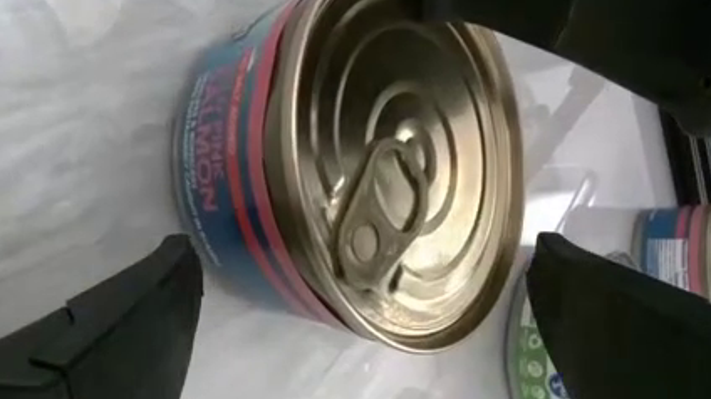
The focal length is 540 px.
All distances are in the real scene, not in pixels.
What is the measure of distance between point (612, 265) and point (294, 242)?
54mm

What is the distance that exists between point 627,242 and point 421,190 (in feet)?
0.96

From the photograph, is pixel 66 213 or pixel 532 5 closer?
pixel 66 213

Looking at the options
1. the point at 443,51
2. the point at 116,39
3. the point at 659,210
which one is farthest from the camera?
the point at 659,210

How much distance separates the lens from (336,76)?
108 mm

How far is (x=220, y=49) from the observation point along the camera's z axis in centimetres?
12.6

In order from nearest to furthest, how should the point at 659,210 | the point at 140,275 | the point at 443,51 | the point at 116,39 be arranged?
the point at 140,275 < the point at 116,39 < the point at 443,51 < the point at 659,210

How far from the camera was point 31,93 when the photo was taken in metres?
0.10

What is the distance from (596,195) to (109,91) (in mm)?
294

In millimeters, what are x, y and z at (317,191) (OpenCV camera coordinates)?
(-7, -1, 101)

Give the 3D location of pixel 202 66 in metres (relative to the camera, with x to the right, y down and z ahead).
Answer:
(-0.037, -0.032, 0.127)

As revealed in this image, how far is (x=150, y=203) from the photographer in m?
0.12

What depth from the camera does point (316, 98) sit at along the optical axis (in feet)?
0.34

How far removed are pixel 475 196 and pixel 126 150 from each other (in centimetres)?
8.4

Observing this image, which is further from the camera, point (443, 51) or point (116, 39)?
point (443, 51)

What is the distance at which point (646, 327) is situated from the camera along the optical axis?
77mm

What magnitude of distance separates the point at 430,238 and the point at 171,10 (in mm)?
80

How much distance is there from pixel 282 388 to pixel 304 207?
69mm

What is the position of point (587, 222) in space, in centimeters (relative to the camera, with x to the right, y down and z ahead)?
(13.1, 1.2, 32.0)

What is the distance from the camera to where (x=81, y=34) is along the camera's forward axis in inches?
4.15

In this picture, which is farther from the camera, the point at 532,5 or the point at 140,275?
the point at 532,5

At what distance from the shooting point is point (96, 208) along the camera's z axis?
108 millimetres

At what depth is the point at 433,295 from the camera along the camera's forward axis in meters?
0.12
